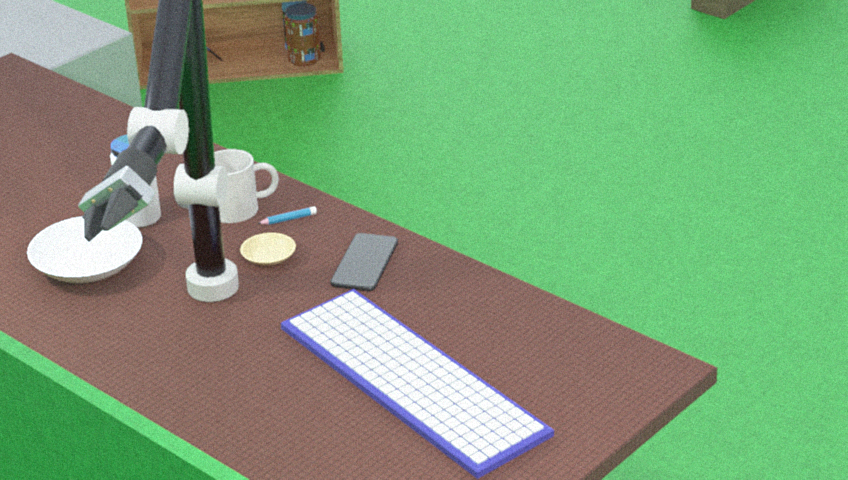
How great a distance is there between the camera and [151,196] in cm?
212.5

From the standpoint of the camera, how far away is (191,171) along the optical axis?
2458 millimetres

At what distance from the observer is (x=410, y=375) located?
2.361m

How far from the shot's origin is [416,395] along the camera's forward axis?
7.623ft

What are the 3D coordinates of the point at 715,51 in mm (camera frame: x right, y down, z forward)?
(785, -508, 4701)

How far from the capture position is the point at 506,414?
7.489 feet

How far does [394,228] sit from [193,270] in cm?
33.3

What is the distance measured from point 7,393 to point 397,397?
0.572 meters

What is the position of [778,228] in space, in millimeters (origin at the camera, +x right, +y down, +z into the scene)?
(801, -26, 3941)

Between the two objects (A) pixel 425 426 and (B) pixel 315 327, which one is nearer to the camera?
(A) pixel 425 426

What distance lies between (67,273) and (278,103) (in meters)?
1.954

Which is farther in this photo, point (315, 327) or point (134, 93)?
point (134, 93)

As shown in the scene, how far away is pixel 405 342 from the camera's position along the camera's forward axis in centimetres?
243.1

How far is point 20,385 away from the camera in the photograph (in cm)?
191.4

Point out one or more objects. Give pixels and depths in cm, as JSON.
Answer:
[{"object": "marker", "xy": [289, 216], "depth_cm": 273.5}, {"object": "mug", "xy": [242, 185], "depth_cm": 271.4}]

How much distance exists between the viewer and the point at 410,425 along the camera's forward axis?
2.288 metres

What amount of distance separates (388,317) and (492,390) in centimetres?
22.3

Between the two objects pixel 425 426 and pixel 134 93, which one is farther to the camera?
pixel 134 93
